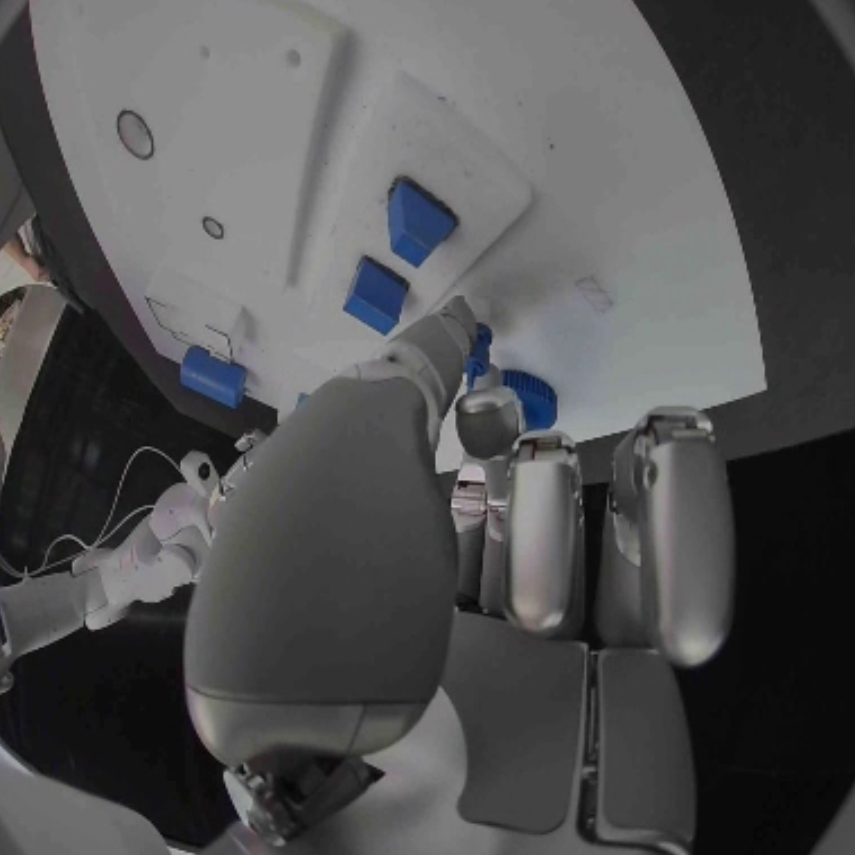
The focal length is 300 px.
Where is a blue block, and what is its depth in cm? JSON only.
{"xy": [375, 296], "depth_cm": 11.3}
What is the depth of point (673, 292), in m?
0.094
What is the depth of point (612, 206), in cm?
7.8
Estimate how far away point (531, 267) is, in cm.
10.8
